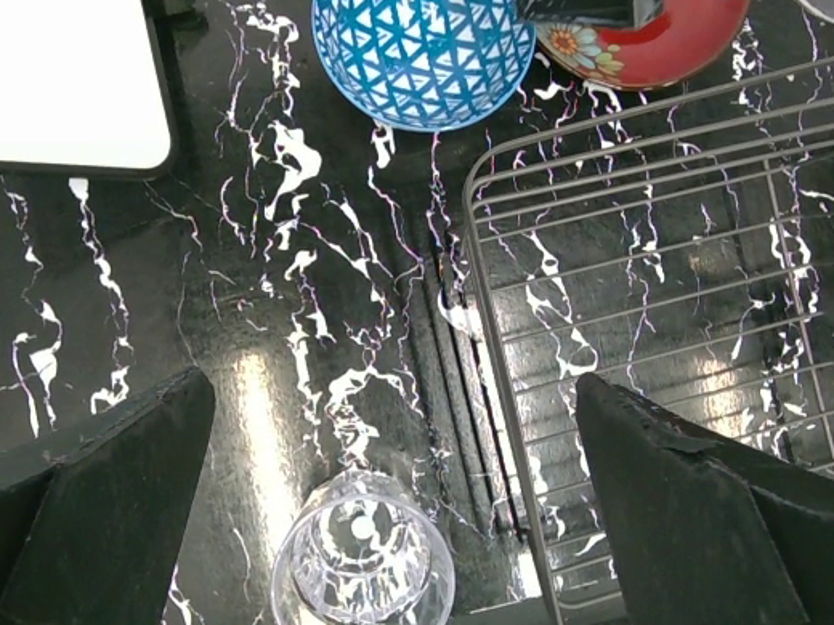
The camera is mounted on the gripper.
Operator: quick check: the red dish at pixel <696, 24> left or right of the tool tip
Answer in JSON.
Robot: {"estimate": "right"}
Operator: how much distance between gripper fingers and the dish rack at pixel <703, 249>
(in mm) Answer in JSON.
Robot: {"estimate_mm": 315}
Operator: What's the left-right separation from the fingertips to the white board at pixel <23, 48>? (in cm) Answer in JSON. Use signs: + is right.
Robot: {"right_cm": -17.4}
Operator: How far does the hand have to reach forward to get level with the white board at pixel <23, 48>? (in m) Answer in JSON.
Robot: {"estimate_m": 0.188}
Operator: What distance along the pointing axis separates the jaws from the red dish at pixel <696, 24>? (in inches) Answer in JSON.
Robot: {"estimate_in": 11.8}
